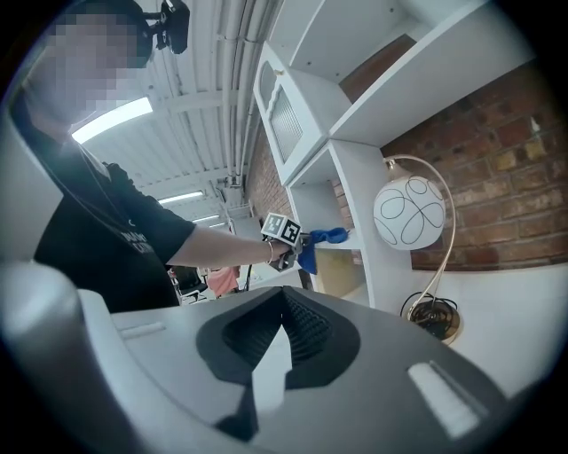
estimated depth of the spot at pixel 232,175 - 274.1 cm.
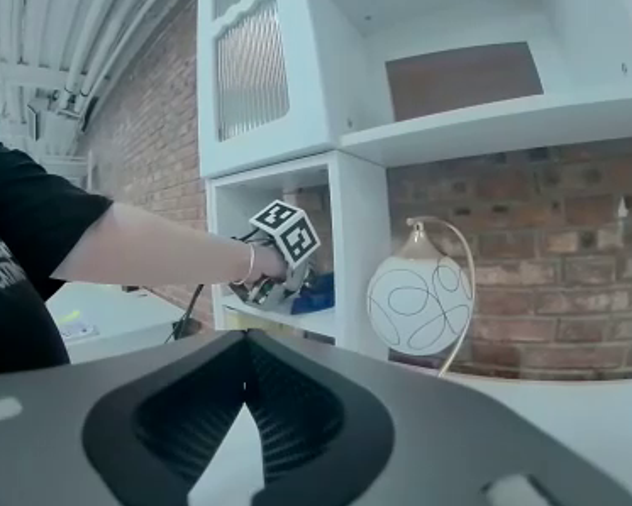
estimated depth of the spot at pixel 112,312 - 99.4 cm.
